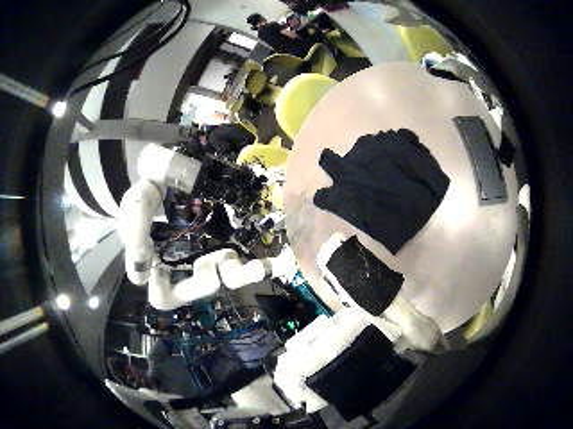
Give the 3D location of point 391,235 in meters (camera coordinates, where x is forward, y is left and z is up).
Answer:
(0.252, -0.250, -0.055)

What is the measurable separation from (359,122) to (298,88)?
444 mm

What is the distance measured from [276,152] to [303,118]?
1.330ft

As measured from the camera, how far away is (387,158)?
0.23 m

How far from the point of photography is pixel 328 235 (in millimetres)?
425

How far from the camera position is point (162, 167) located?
203mm

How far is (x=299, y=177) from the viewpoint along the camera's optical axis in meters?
0.55

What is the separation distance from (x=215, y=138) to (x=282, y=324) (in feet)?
6.68

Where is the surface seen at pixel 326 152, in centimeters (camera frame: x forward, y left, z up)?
(34.7, -12.5, 16.3)

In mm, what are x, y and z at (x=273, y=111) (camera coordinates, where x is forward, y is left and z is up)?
(2441, 185, 2102)

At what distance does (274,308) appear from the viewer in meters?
0.51

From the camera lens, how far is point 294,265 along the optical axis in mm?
594

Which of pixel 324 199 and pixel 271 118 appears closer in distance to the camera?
pixel 324 199

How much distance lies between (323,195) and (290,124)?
52.6cm

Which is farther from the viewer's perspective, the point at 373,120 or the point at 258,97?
the point at 258,97

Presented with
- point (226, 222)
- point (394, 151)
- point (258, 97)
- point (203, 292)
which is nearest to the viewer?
point (394, 151)

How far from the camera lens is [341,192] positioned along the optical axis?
337mm

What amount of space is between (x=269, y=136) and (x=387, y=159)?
2.62 m

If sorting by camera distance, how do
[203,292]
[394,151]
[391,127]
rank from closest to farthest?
[394,151] → [391,127] → [203,292]

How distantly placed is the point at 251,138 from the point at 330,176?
5.714 ft

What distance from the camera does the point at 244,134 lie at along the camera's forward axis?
166.5 cm

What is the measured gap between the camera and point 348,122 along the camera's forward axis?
0.38 metres

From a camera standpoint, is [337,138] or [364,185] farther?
[337,138]
